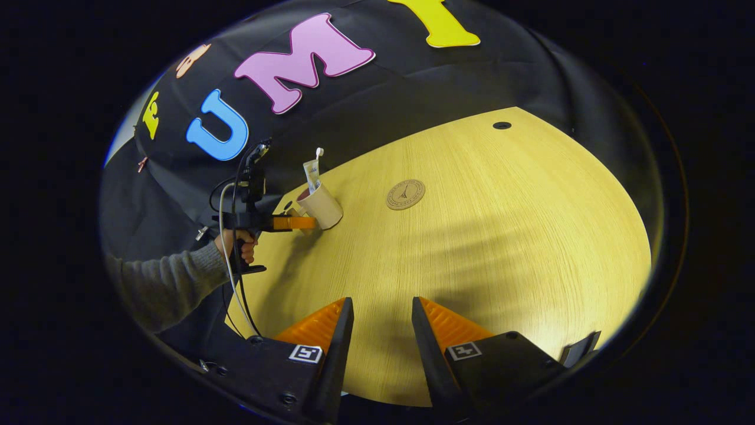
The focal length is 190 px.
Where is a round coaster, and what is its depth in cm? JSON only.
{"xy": [404, 195], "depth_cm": 39.3}
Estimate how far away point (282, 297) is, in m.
0.37
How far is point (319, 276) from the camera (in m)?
0.36
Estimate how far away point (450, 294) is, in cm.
21.2
